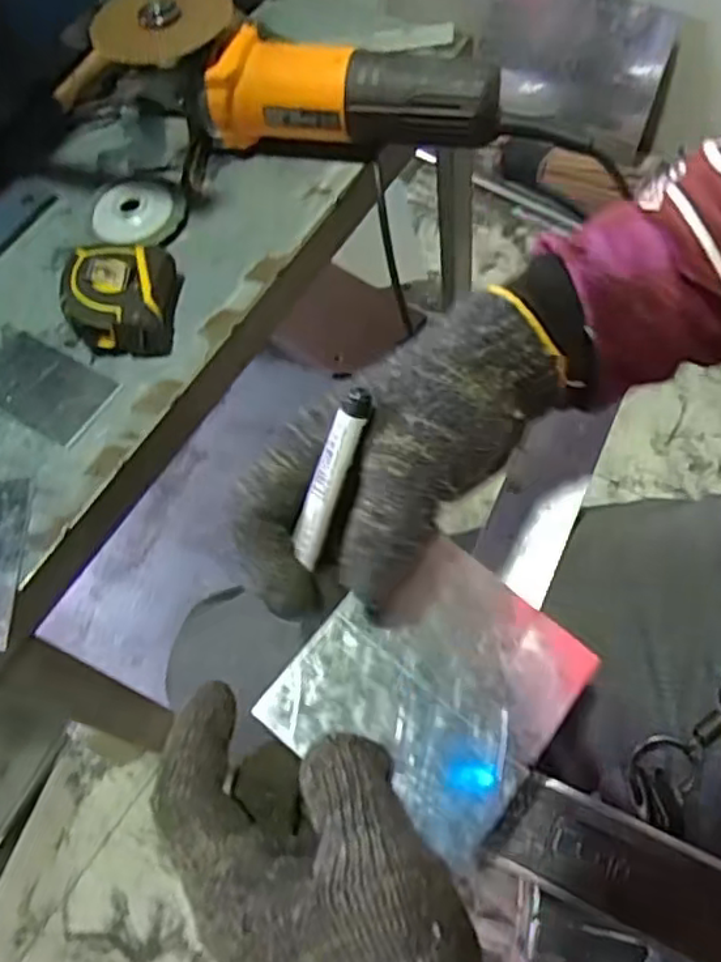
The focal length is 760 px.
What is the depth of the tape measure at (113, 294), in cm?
50.7
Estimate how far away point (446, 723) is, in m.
0.31
